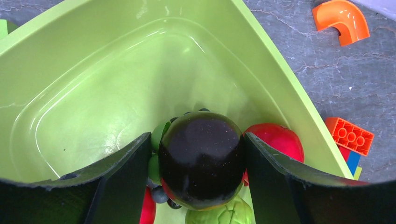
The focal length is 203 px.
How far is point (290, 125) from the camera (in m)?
0.23
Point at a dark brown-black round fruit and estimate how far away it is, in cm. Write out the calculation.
Pixel: (202, 159)
Edge pixels: (199, 111), (204, 210)
Size in the image = √((204 − 199)² + (210 − 111)²) = 99 px
True size ≈ 6.1 cm
Distance = focal length × true size / size in the image = 203 × 6.1 / 99 = 12.5 cm
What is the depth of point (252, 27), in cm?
17.7
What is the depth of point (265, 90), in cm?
22.8
